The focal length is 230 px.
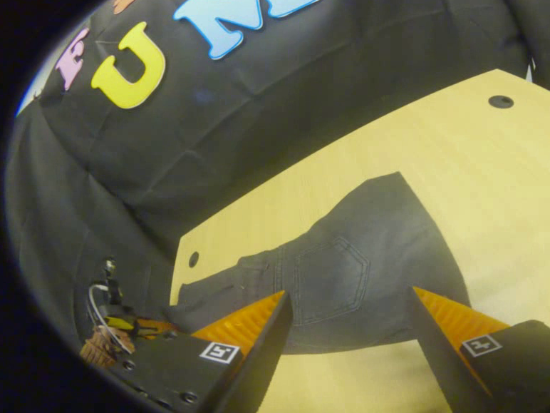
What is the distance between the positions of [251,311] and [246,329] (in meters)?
0.02

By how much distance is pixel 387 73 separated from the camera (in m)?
0.50

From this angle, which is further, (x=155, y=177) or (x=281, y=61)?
(x=155, y=177)

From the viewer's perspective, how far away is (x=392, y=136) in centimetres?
40.0

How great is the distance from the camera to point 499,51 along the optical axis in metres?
0.28

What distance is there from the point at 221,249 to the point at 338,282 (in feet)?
1.32

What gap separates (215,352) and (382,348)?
219 mm

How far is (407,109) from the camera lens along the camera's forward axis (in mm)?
422

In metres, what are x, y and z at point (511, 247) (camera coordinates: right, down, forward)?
(0.253, 0.059, 0.147)

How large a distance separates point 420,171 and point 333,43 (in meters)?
0.49

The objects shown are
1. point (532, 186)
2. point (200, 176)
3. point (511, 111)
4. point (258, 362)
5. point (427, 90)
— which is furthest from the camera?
point (200, 176)

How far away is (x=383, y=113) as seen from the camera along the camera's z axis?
0.59 m

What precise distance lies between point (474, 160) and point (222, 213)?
26.32 inches

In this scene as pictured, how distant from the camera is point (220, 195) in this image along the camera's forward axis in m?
0.90

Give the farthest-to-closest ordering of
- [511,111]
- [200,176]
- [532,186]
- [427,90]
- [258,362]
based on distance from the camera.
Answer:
[200,176] → [427,90] → [511,111] → [532,186] → [258,362]

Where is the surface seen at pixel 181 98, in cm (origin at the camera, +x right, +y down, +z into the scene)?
(-34.8, -38.9, 65.2)

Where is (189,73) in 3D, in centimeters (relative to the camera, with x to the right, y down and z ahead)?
(-31.7, -46.1, 58.7)

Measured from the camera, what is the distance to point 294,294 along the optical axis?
0.28 meters

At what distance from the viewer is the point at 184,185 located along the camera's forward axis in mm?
886

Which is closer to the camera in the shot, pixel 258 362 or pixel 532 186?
pixel 258 362

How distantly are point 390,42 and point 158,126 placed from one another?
828 mm

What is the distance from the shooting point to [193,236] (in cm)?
79.1

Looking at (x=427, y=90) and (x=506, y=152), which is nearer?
(x=506, y=152)
